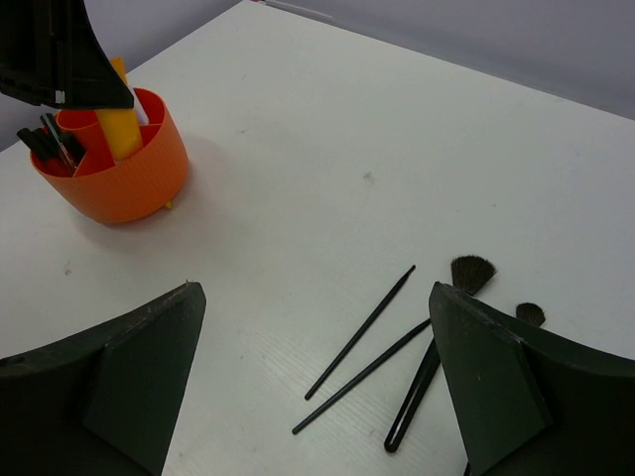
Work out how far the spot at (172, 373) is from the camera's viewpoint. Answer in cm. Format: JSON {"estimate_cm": 11.7}
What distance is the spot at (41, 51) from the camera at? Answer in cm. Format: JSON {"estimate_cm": 28.1}
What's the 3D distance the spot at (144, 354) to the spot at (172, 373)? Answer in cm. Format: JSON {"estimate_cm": 2.1}
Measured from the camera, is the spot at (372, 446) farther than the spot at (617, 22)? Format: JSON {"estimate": false}
